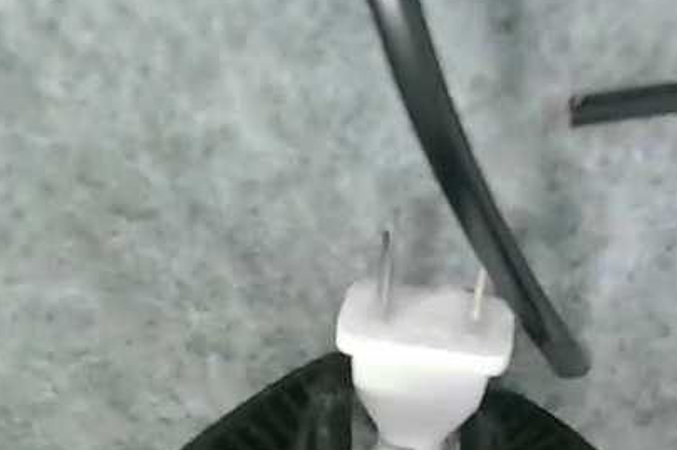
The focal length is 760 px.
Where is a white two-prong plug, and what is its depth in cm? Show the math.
Pixel: (424, 348)
Edge pixels: (337, 333), (474, 412)
Size in the image = √((474 − 337)² + (412 − 333)²) = 158 px
True size ≈ 2.4 cm
Depth = focal length × true size ÷ size in the image = 760 × 2.4 ÷ 158 = 11.5 cm
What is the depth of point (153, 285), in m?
0.136
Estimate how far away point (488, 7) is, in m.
0.111
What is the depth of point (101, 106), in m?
0.122
